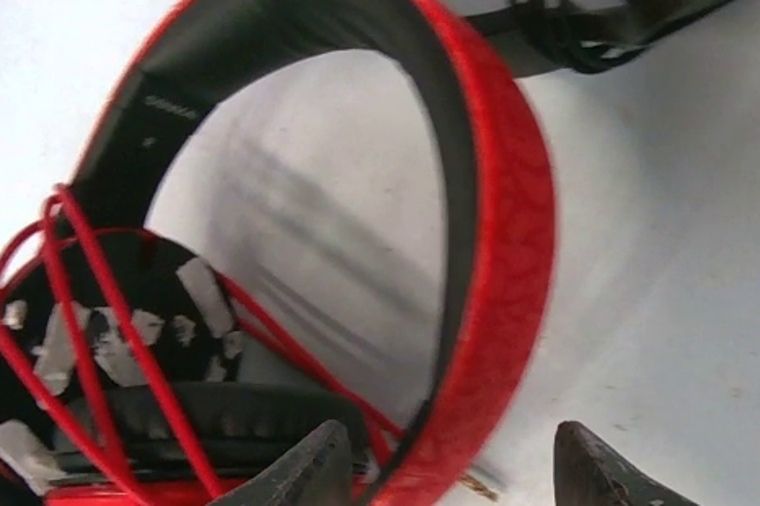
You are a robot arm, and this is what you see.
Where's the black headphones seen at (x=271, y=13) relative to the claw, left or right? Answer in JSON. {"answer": "left"}
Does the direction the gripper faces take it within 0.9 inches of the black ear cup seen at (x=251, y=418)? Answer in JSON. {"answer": false}
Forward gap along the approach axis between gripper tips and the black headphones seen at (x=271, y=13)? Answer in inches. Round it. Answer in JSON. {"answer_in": 4}
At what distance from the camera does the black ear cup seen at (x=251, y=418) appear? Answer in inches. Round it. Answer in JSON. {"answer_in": 7}
